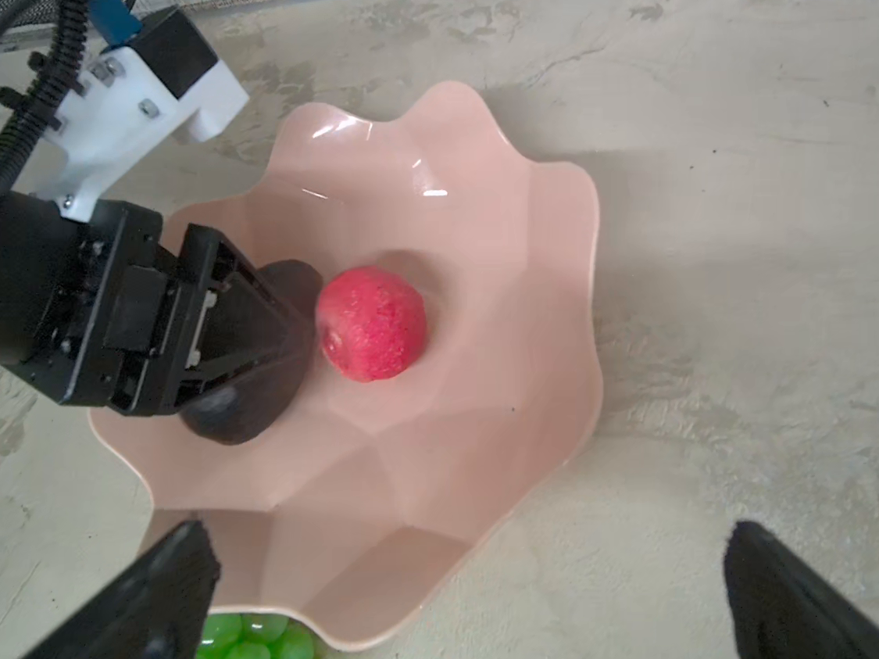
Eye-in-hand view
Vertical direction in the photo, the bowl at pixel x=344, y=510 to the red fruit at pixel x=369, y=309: up.
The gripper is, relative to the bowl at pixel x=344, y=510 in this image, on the right.
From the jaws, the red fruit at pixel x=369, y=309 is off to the left as seen in the photo.
